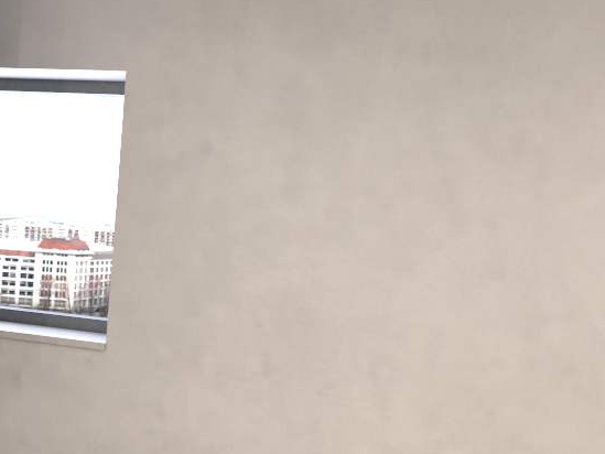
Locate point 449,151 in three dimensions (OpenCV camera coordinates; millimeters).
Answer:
(679, -350, 4570)

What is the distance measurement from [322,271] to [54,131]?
195 cm

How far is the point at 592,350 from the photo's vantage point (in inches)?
172

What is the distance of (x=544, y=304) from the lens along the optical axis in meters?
4.43

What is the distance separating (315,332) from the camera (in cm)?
473

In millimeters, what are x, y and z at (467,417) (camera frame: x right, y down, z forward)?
(761, 876, 4513)

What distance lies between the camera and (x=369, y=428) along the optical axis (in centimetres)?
465

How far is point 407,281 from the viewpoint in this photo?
15.1 ft

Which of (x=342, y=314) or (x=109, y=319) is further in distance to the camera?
(x=109, y=319)

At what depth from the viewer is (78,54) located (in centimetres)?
514

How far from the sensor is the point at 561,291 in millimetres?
4411

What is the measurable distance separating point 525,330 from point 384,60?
1.42 meters

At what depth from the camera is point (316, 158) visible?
15.6 ft

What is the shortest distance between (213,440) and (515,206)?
1872 mm

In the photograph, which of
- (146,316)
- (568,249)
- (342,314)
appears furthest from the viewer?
(146,316)

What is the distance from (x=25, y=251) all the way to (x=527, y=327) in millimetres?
2939

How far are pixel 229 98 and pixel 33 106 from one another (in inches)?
57.4

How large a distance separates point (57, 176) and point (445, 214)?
2.36 meters

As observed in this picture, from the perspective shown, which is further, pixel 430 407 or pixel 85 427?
pixel 85 427

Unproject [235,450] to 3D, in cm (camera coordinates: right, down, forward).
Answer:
(-34, 111, 484)

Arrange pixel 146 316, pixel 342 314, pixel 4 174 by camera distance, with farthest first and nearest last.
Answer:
pixel 4 174 → pixel 146 316 → pixel 342 314

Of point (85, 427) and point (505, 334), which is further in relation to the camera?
point (85, 427)

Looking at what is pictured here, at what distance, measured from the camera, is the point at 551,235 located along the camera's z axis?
4.43 metres
